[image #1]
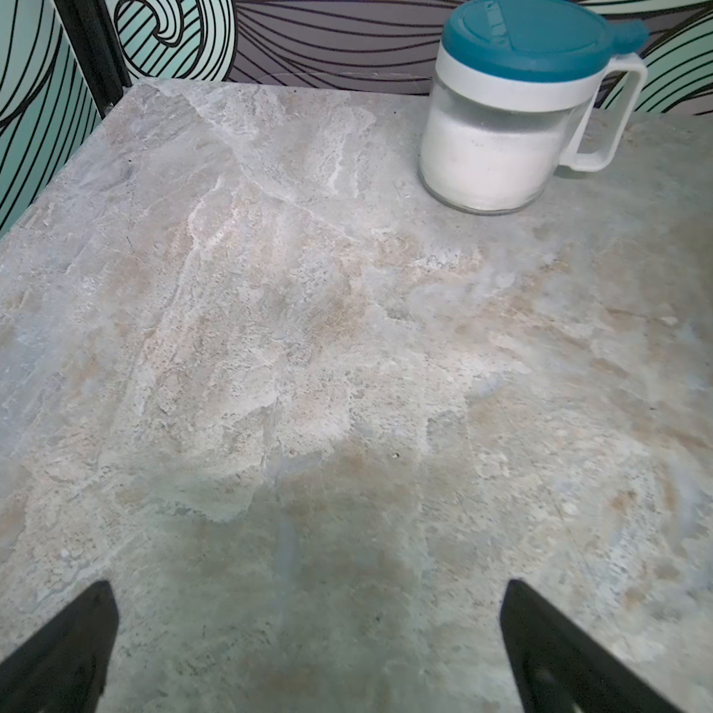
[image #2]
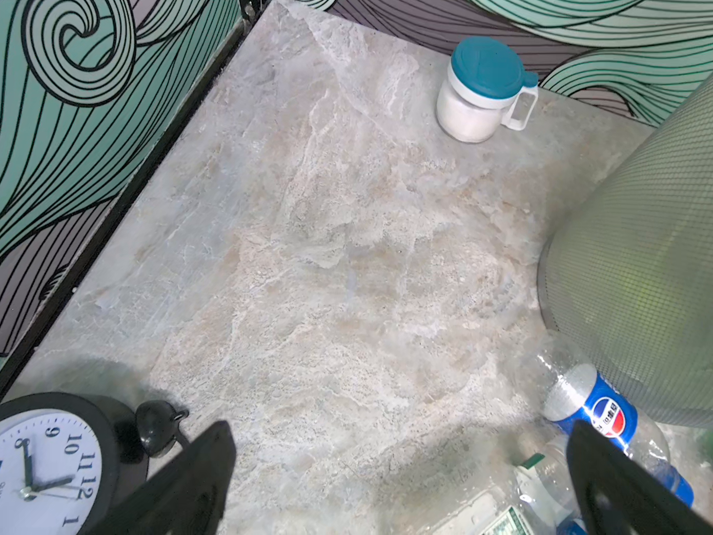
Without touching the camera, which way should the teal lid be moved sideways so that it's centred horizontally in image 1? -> left
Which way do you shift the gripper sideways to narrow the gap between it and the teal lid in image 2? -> right
